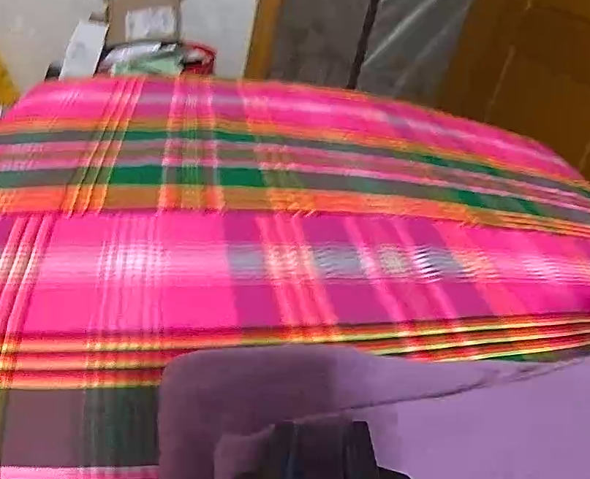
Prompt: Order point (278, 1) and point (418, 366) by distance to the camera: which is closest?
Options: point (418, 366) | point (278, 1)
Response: point (418, 366)

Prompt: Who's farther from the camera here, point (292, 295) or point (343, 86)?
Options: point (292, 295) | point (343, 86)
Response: point (343, 86)

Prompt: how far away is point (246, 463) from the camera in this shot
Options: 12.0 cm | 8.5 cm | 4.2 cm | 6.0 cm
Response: 12.0 cm

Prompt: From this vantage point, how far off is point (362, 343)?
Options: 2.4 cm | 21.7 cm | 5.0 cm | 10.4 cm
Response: 21.7 cm

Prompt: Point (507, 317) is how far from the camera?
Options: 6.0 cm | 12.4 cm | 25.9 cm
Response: 25.9 cm

